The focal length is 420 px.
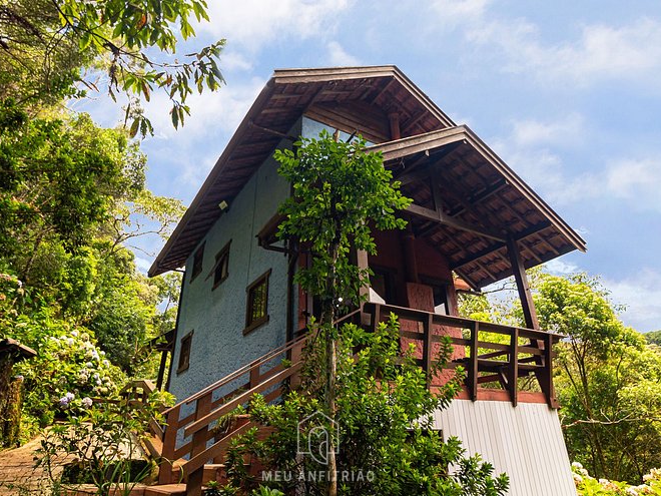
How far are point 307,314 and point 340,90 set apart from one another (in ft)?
16.1

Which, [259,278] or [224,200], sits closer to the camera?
[259,278]

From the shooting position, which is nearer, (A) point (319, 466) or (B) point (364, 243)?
(A) point (319, 466)

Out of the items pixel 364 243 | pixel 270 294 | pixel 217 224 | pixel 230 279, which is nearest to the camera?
pixel 364 243

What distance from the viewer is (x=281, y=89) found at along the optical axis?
7588 millimetres

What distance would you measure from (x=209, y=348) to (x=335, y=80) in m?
6.77

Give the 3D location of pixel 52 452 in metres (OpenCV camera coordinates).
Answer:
(-2.51, 1.84, 3.69)

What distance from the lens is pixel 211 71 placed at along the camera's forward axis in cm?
341

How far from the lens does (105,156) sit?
611 cm

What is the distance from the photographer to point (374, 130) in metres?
9.55

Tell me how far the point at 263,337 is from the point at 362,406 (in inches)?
188

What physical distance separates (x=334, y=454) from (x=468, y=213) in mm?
6906

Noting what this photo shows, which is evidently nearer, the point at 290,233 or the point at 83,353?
the point at 290,233

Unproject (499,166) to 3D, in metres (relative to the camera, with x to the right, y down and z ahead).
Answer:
(3.06, -1.48, 7.70)

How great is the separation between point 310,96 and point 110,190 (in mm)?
13391

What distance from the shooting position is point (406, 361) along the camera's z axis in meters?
3.58

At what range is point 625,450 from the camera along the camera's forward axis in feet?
45.8

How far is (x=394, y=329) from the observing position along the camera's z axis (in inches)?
140

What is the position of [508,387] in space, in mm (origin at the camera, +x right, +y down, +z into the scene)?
(2896, 2272, 6909)

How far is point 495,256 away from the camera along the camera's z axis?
10036mm

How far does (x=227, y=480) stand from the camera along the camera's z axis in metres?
4.04

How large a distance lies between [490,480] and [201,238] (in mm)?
11723

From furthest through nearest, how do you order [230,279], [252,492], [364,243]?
[230,279]
[364,243]
[252,492]
